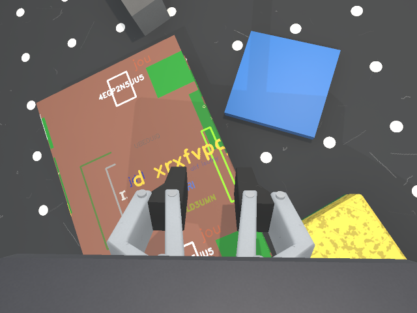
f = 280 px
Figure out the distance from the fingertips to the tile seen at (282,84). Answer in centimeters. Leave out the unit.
11.8

